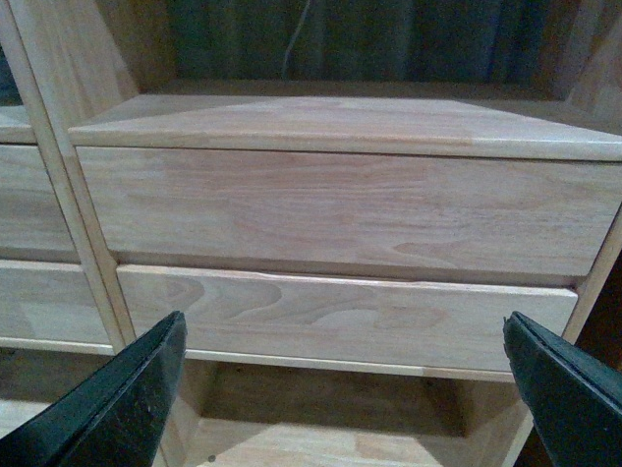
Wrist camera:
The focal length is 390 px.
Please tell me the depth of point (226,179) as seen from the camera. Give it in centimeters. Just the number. 40.3
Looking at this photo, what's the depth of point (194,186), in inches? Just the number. 16.2
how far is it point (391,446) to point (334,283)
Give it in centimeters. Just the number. 50.6
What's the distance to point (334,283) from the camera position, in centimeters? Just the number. 46.1
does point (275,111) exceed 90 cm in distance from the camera No
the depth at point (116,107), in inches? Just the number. 18.4
